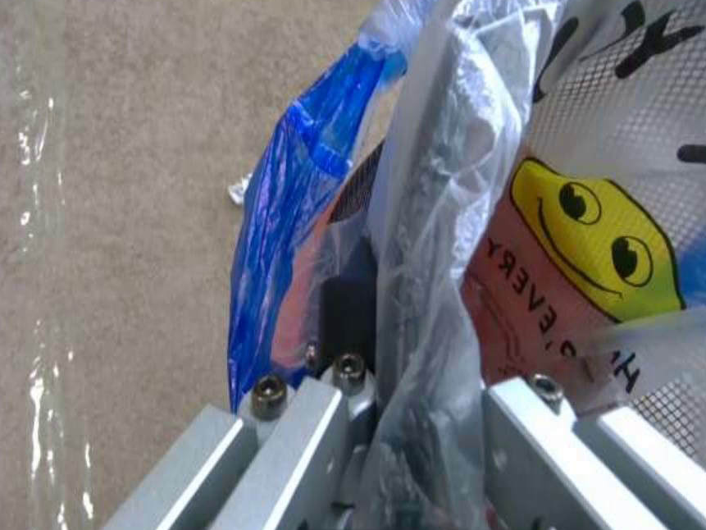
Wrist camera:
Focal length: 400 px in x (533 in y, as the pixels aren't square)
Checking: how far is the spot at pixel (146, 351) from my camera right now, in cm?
Close to 36.1 cm.

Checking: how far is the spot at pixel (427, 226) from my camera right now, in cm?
Close to 9.3 cm.

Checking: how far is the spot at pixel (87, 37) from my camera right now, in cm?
Close to 42.1 cm.

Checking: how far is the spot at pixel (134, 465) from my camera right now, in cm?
Close to 33.2 cm.

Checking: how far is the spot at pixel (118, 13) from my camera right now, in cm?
Close to 44.5 cm.

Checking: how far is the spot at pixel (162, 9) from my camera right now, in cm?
Close to 47.1 cm.

